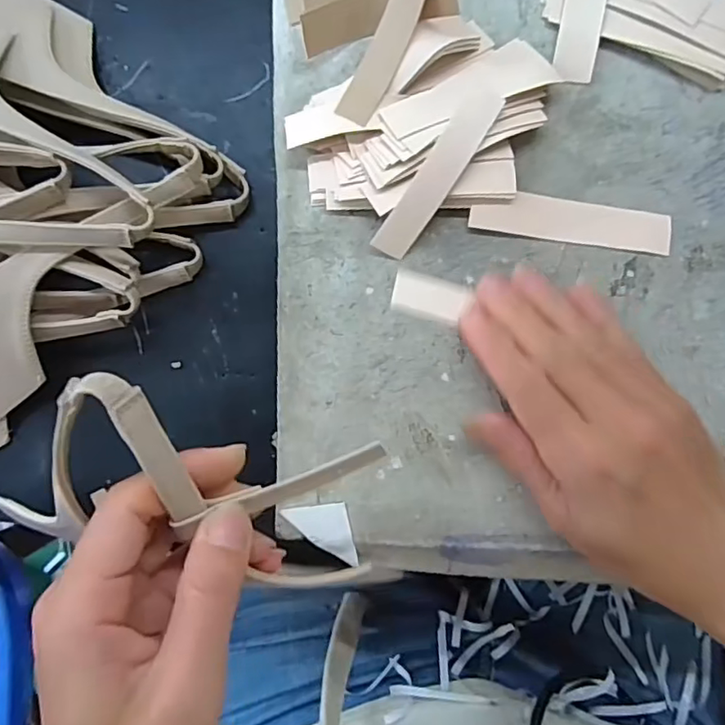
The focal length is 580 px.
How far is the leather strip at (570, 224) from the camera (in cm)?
26.7
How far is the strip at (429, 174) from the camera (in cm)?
26.0
